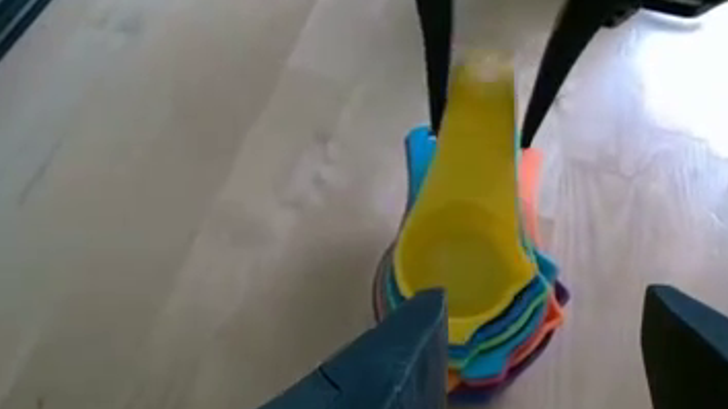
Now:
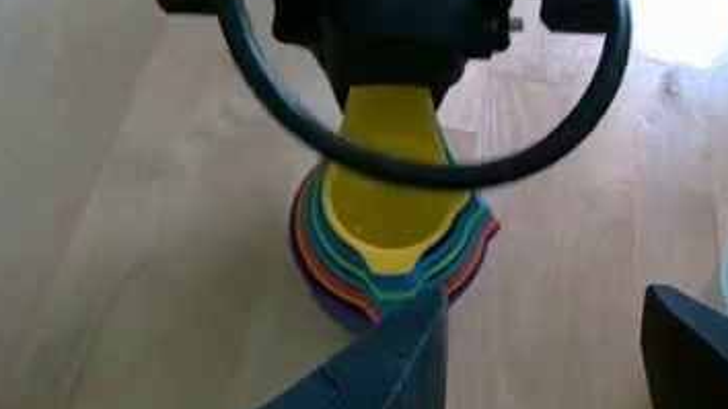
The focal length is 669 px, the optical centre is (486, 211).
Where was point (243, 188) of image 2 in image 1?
[329, 256]
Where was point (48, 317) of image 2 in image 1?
[140, 368]
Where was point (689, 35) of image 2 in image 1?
out of view
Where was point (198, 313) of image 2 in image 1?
[280, 376]
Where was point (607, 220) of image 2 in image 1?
hidden
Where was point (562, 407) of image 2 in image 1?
out of view
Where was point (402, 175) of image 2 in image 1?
moved
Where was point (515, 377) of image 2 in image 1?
out of view
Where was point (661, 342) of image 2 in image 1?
on the gripper
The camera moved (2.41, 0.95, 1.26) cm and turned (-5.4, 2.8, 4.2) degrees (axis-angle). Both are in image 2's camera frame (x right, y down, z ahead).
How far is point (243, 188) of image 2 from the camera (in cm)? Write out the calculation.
Same point in image 1: (329, 256)
Lens distortion: small
Without the rotation = (329, 256) rotated by (5.4, -2.8, -4.2) degrees = (296, 206)
Disparity in x = 296 - 243 = 53 px
Pixels from centre = 296 - 486 = -190 px
Depth = (focal length * move right - pixels from centre * move ahead) / disparity = (669 * 2.41 - (-190) * 1.26) / 53 = (1612.29 - (-239.4)) / 53 = 1851.69 / 53 = 34.9 cm
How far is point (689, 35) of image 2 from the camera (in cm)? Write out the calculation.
Same point in image 1: out of view, so can't triangulate
Estimated depth: about 44.0 cm
